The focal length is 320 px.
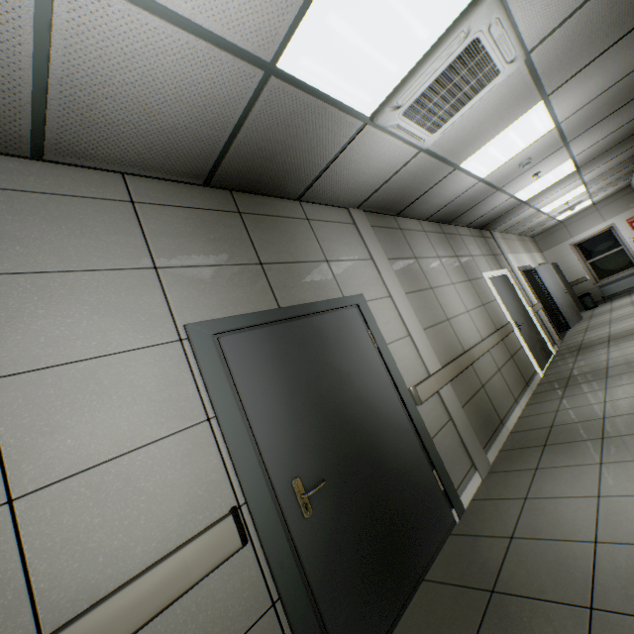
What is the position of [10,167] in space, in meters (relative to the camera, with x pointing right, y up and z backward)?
(-1.62, 0.79, -1.68)

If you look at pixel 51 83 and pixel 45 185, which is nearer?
pixel 51 83

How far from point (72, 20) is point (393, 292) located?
315 centimetres

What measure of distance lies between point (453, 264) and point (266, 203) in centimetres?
375

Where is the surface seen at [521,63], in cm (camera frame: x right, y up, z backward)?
(168, 208, -261)

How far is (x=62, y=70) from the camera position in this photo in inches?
56.5

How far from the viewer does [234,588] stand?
1.53 m

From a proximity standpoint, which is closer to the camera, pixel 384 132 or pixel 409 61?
pixel 409 61

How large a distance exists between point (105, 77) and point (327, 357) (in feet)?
6.94

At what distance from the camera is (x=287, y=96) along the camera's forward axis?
6.68 ft

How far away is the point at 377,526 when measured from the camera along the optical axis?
2.19 m

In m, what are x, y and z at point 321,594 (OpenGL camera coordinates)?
(0.02, -1.55, -1.76)

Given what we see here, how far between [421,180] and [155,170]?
3.06 meters

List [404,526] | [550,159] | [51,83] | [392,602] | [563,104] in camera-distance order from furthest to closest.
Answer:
[550,159] > [563,104] > [404,526] > [392,602] > [51,83]

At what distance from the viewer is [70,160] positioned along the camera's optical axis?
1.85 m

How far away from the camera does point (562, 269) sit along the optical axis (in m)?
12.1

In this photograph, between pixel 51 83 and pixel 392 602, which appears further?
pixel 392 602

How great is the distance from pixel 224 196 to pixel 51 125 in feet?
3.76

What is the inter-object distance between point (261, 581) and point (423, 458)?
170 centimetres

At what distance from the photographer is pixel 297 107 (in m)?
2.15

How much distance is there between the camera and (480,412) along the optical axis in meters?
3.85

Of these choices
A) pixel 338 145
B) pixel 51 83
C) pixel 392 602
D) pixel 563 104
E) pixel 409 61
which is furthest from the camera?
pixel 563 104

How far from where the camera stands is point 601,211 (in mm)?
11141
